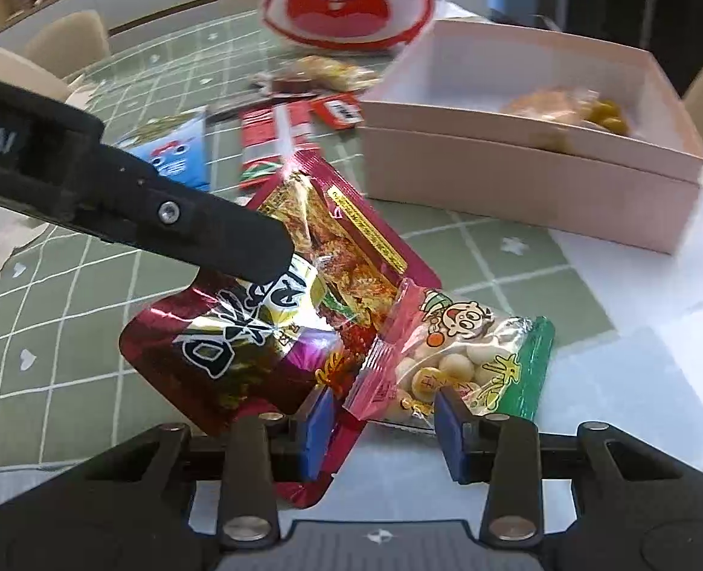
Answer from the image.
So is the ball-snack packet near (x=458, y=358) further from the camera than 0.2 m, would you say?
Nope.
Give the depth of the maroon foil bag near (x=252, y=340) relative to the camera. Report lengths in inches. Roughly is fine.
Depth: 5 in.
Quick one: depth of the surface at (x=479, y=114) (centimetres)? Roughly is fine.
I'd say 21 cm.
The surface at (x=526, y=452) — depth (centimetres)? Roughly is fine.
Looks like 8 cm.
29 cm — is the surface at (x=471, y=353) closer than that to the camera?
Yep.
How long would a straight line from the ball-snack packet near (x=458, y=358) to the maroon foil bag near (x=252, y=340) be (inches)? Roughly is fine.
My estimate is 3 in.
